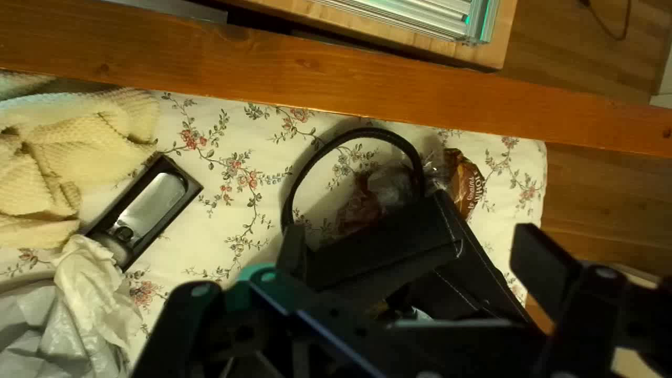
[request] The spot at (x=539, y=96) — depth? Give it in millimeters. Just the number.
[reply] 485
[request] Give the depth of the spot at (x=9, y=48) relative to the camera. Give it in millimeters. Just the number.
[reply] 306
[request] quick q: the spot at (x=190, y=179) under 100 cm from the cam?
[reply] yes
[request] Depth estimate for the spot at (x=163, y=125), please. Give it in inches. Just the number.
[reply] 18.3
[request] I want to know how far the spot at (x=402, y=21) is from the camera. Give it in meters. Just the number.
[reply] 0.456
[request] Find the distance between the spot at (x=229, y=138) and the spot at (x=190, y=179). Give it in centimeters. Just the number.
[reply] 7.0
